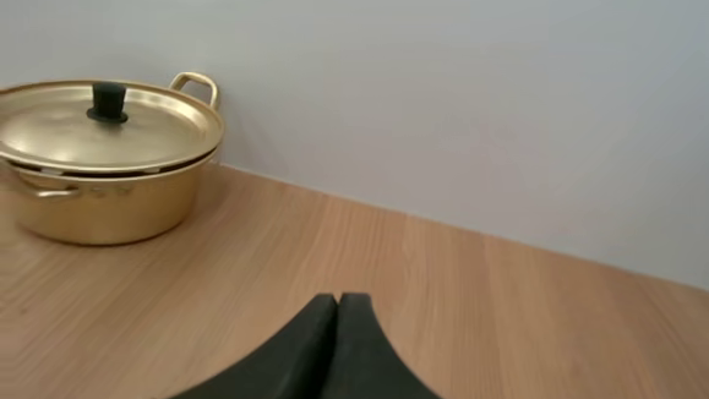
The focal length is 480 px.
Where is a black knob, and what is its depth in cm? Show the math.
Location: (107, 93)
Edges: (107, 82), (107, 121)
Size in the image = 121 - 82 = 39 px
Physical size ≈ 2.9 cm
Distance = focal length * physical size / size in the image = 480 * 2.9 / 39 = 35.7 cm
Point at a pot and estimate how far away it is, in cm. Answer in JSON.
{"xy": [104, 158], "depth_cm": 31.1}
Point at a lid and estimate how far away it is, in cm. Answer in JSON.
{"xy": [66, 125], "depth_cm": 33.6}
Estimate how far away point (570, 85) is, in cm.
42.6
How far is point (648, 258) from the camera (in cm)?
50.0
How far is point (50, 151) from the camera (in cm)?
30.4
